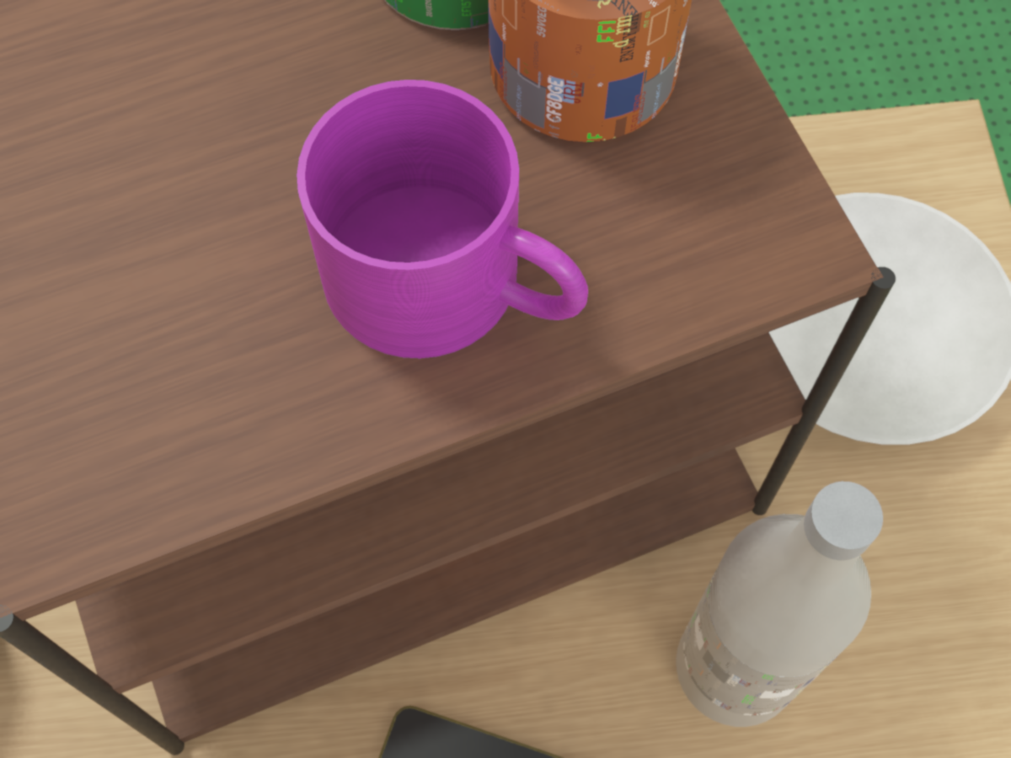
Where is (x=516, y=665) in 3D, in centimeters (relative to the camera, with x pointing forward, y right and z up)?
(86.0, 0.7, -17.9)

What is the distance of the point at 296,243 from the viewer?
24.13 inches

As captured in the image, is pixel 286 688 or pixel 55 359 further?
pixel 286 688

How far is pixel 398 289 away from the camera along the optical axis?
532 mm

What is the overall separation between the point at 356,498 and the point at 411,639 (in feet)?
0.526

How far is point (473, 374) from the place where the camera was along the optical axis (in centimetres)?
58.8

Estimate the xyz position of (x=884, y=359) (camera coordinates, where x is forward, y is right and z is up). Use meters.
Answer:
(0.939, 0.257, 0.013)

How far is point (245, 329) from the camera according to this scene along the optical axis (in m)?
0.596

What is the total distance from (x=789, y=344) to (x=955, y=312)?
0.386 ft

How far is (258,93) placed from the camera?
0.645 meters

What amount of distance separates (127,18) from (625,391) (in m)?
0.318

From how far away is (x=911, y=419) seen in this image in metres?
0.911

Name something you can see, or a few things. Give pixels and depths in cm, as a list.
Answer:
- bottle (780, 607): 65.3 cm

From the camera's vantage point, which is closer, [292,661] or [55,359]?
[55,359]

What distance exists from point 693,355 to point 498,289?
0.093 metres

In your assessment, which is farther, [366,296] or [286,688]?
[286,688]

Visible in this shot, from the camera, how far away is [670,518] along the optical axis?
884 millimetres

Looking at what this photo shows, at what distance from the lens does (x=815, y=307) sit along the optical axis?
1.990 ft
